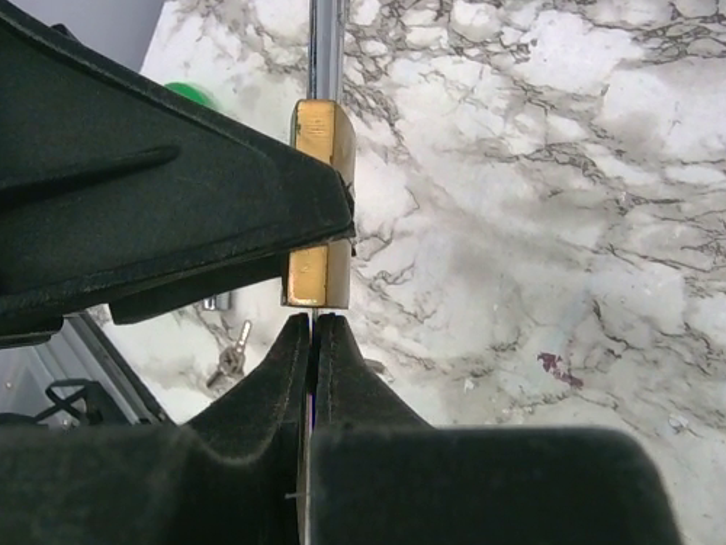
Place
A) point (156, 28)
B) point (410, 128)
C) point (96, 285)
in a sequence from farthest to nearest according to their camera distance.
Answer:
point (156, 28) → point (410, 128) → point (96, 285)

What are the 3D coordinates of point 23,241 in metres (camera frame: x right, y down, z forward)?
(-0.065, -0.006, 0.106)

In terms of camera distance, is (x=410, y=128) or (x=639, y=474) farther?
(x=410, y=128)

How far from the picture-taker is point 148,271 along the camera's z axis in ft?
0.344

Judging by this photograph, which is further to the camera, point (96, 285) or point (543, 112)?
point (543, 112)

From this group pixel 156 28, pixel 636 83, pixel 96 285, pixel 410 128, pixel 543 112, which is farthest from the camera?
pixel 156 28

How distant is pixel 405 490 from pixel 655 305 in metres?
0.265

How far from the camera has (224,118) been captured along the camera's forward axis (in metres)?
0.111

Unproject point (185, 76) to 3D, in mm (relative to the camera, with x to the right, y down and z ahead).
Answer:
(-171, -188, 535)

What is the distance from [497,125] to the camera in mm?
322

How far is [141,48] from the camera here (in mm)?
637

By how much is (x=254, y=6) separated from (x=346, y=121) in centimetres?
41.2

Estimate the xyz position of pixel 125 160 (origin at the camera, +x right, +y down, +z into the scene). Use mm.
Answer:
(-45, -21, 107)

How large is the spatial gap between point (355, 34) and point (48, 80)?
1.066 ft

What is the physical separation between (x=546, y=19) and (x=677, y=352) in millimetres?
187

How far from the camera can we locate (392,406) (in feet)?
0.284

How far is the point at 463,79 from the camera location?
1.113ft

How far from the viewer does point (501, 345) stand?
30.6cm

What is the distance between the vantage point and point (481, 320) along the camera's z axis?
0.315m

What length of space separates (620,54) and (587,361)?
15.3 cm

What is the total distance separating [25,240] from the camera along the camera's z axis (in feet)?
0.347

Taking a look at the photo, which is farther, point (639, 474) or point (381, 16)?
point (381, 16)

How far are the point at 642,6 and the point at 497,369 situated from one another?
197 millimetres
